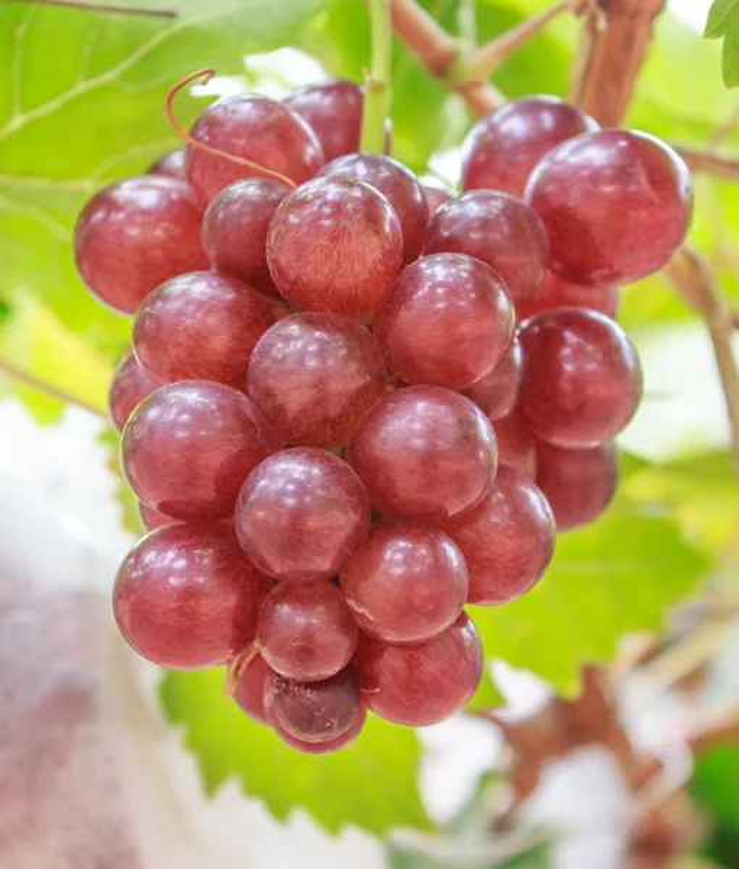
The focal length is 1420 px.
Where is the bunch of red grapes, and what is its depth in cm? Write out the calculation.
Location: (365, 393)
Edge pixels: (238, 700), (510, 103)
Span in pixels = √((510 − 238)² + (700 − 103)²) = 656 px
Physical span ≈ 10.3 cm
Distance = focal length × physical span / span in pixels = 1420 × 10.3 / 656 = 22.3 cm
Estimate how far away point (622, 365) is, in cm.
24.5
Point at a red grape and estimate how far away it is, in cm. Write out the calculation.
Location: (612, 206)
Edge pixels: (544, 220), (691, 189)
Span in pixels = √((691 − 544)² + (220 − 189)²) = 150 px
Physical span ≈ 2.6 cm
Distance = focal length × physical span / span in pixels = 1420 × 2.6 / 150 = 24.6 cm
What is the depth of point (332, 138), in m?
0.265
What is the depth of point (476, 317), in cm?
21.8
